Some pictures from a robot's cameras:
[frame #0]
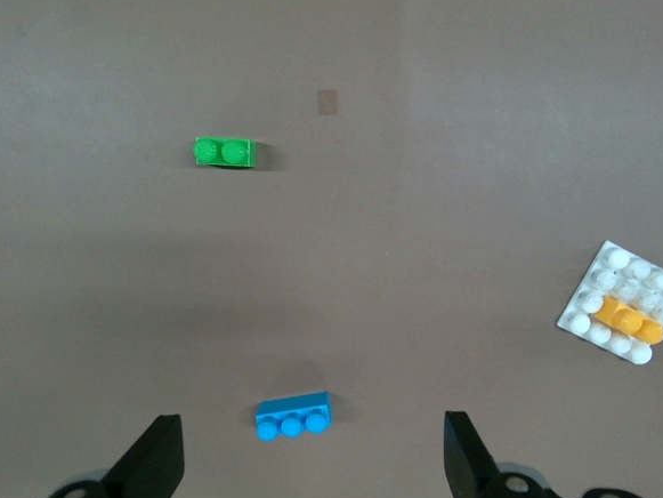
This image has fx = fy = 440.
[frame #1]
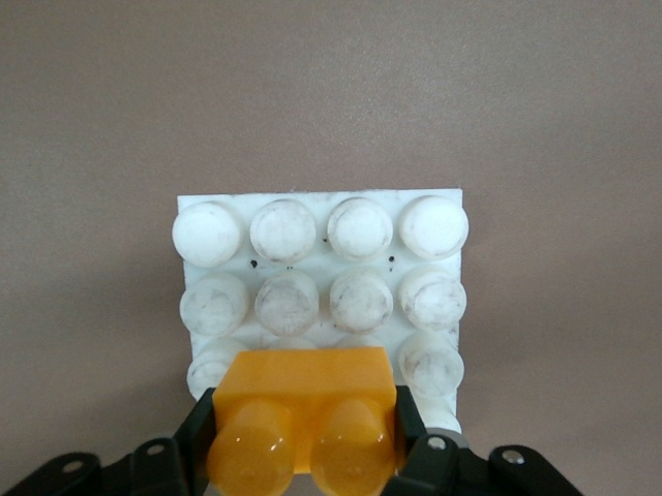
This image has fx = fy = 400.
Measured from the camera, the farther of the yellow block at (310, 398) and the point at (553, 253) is the point at (553, 253).
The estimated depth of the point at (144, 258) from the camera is 0.183 m.
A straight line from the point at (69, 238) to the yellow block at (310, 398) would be 0.134 m long.
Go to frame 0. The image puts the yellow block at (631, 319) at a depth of 0.533 m.
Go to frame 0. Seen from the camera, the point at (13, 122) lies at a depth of 0.557 m.
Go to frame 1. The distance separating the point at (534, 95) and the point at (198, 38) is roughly 0.148 m.
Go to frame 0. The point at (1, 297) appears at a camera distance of 0.594 m.
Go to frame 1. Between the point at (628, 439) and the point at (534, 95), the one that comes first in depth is the point at (534, 95).
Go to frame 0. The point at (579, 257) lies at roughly 0.564 m from the camera.
